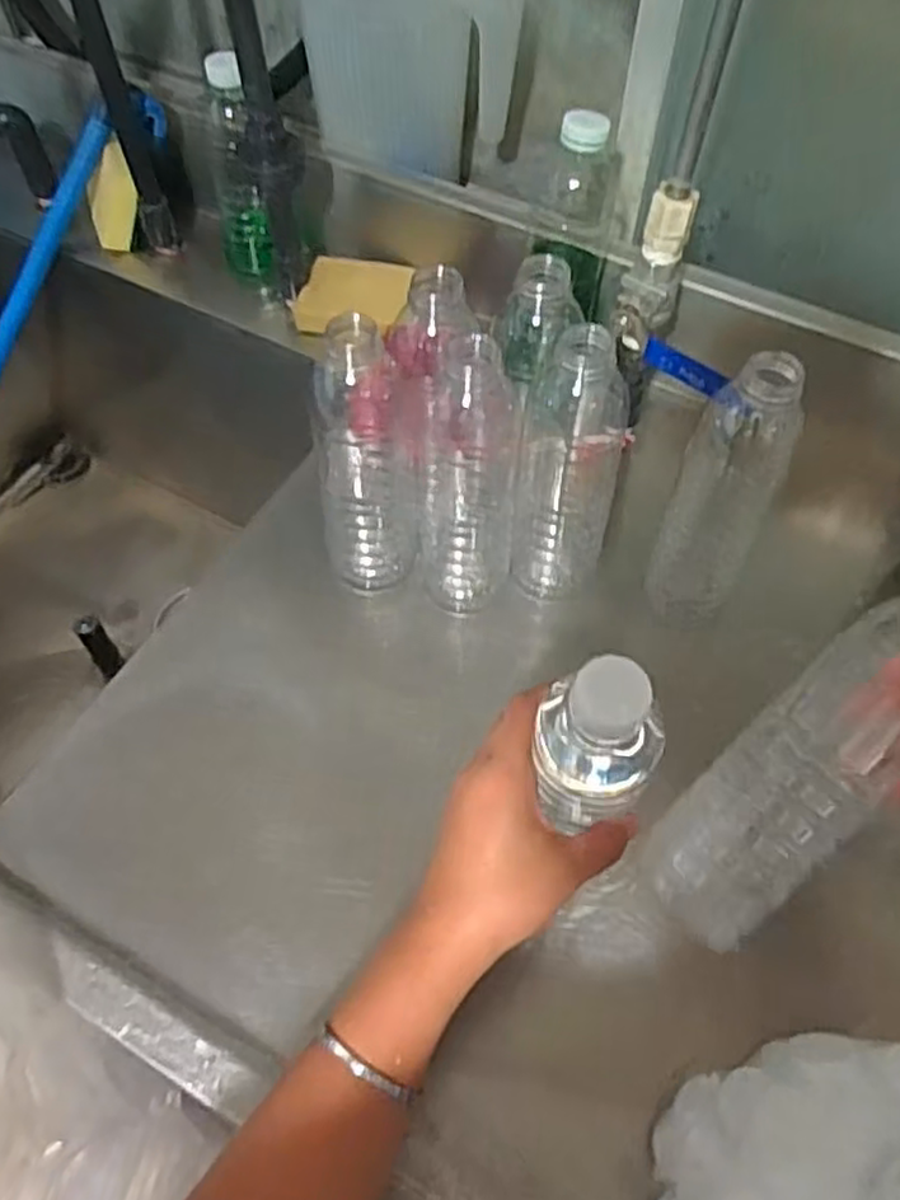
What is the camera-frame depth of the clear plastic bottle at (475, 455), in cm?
54.2
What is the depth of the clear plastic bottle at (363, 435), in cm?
54.7
